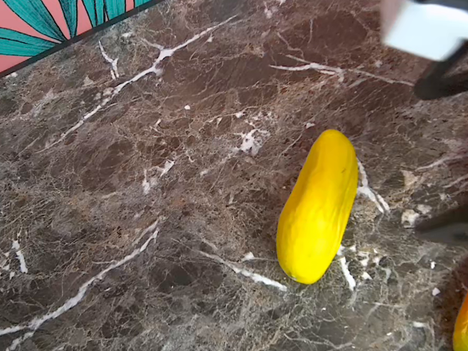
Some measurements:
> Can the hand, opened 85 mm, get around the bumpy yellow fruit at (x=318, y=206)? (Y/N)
Y
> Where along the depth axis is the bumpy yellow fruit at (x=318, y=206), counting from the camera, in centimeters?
The camera sees the bumpy yellow fruit at (x=318, y=206) at a depth of 28 cm.
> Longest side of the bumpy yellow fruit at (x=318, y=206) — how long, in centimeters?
The length of the bumpy yellow fruit at (x=318, y=206) is about 11 cm.
